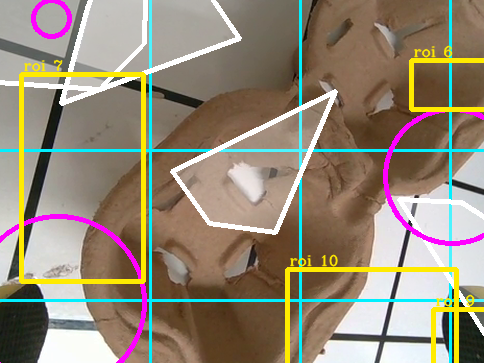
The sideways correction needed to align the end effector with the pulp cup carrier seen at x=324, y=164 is 0.033 m to the right.
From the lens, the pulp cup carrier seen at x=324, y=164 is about 0.170 m away.
